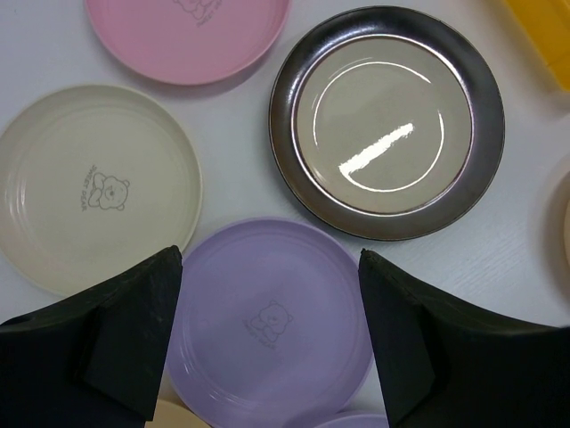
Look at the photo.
distance camera the point at (96, 319)
Answer in centimetres. 8.0 centimeters
Find the real distance, not the image one, between the lilac plate at (267, 312) and the cream plate at (98, 201). Answer in centimetres. 19.5 centimeters
At what distance from the camera does the cream plate at (98, 201) appear in centimetres? 33.5 centimeters
In this image, which is closer: the pink plate at (187, 36) or the point at (77, 335)? the point at (77, 335)
I need the actual distance from the pink plate at (187, 36) to the point at (93, 204), not the on-screen one. Answer in centimetres. 19.1 centimeters
Give the depth of the point at (335, 246) relative to the camera. Answer in centimetres. 32.6 centimeters
